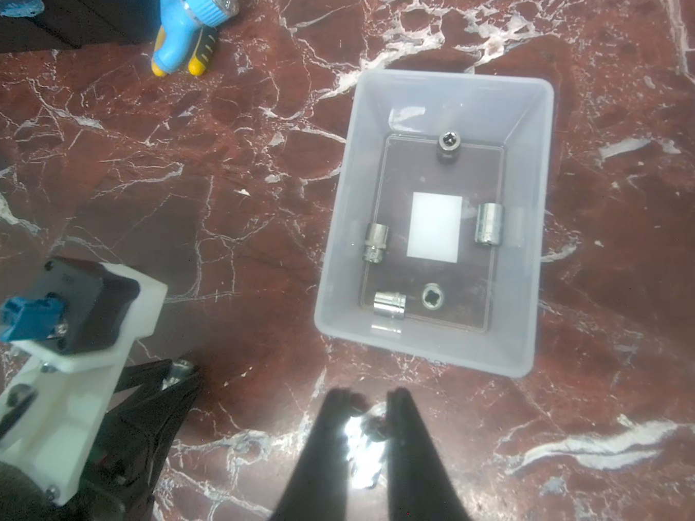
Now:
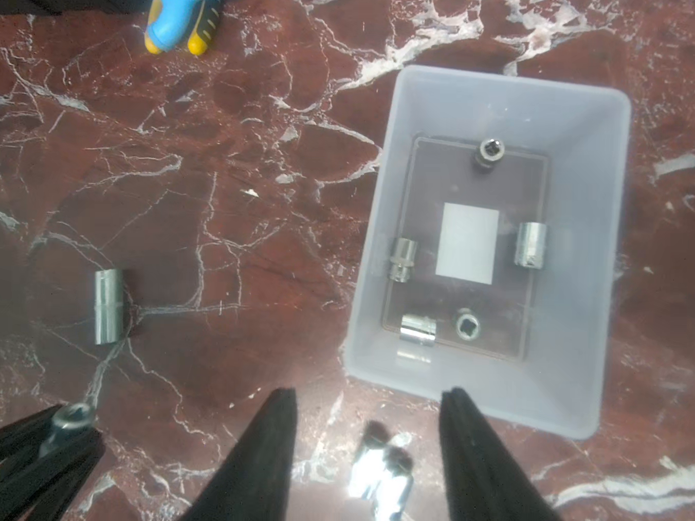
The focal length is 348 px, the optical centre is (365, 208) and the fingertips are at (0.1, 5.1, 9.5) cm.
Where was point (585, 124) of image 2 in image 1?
[523, 113]
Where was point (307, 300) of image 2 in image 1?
[293, 285]
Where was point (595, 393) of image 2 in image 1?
[530, 338]
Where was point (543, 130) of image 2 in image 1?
[493, 122]
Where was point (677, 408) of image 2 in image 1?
[631, 369]
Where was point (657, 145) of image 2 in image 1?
[602, 132]
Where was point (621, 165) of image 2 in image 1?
[548, 145]
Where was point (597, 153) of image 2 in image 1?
[532, 137]
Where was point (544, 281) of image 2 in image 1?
[502, 256]
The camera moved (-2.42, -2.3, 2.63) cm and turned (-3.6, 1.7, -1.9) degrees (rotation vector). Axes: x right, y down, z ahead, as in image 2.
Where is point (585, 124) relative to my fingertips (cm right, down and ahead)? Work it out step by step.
Match in image 1: (523, 113)
Lens distortion: small
With the camera's turn undone = (523, 113) rotated by (3.6, -1.7, 1.9) degrees = (517, 96)
Shift in x = 517 - 585 = -68 px
Pixels from centre = 517 - 365 = 152 px
Depth = (focal length * move right - pixels from centre * move ahead) / shift = (348 * (-2.42) - 152 * 2.63) / (-68) = (-842.16 - 399.76) / (-68) = -1241.92 / (-68) = 18.3 cm
Right of the camera ≈ 11.6 cm
Down from the camera ≈ -4.1 cm
From the fingertips = (right, down, depth) - fingertips = (11.6, -4.1, 18.3) - (0.1, 5.1, 9.5) = (11.5, -9.2, 8.8) cm
Would the fingertips close on that exact spot? no
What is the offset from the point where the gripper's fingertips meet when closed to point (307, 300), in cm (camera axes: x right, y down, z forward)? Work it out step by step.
Match in image 1: (293, 285)
Lens distortion: small
With the camera's turn undone = (293, 285) rotated by (3.6, -1.7, 1.9) degrees = (281, 260)
Shift in y = 260 - 300 = -40 px
Pixels from centre = 260 - 208 = 52 px
Depth = (focal length * move down - pixels from centre * move ahead) / shift = (348 * (-2.3) - 52 * 2.63) / (-40) = (-800.4 - 136.76) / (-40) = -937.16 / (-40) = 23.4 cm
Right of the camera ≈ -3.9 cm
Down from the camera ≈ 5.7 cm
From the fingertips = (right, down, depth) - fingertips = (-3.9, 5.7, 23.4) - (0.1, 5.1, 9.5) = (-4.0, 0.6, 13.9) cm
Would the fingertips close on that exact spot? no
